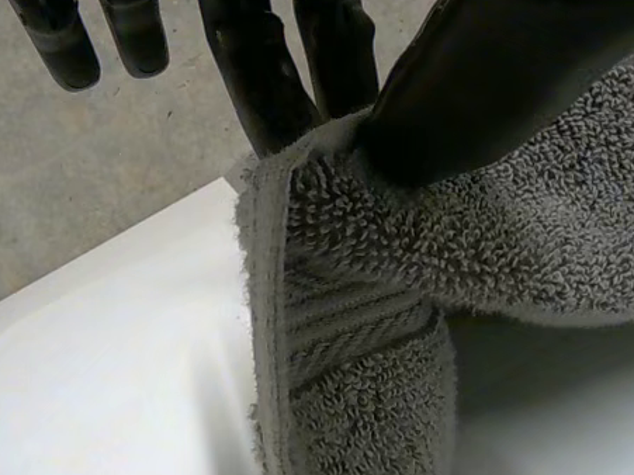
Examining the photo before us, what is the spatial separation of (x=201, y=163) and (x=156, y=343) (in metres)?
0.373

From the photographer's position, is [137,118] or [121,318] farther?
[137,118]

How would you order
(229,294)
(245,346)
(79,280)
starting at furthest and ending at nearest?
(79,280), (229,294), (245,346)

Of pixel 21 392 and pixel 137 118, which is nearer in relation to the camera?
pixel 21 392

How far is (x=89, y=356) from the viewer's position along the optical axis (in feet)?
1.318

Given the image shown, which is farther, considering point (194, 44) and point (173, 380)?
point (194, 44)

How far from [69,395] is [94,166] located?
372mm

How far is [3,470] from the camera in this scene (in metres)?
0.327

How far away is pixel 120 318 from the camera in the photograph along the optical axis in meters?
0.437

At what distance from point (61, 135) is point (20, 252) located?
0.505 feet

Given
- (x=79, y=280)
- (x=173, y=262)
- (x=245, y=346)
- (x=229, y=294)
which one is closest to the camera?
(x=245, y=346)

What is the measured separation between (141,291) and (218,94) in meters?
0.314

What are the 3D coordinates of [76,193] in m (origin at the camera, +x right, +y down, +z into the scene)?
(-0.294, -0.054, 0.668)

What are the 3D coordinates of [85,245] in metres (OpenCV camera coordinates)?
(-0.291, 0.010, 0.687)

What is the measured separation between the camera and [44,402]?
37.4 cm

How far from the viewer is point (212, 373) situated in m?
0.314

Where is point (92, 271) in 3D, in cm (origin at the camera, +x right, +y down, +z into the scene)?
(-24.5, 3.7, 59.6)

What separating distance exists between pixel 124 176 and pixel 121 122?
0.066 meters

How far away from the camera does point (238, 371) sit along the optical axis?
30.5 cm

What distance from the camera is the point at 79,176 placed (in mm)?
663

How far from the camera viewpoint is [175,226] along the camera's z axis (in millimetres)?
601

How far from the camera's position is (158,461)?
27.0 cm
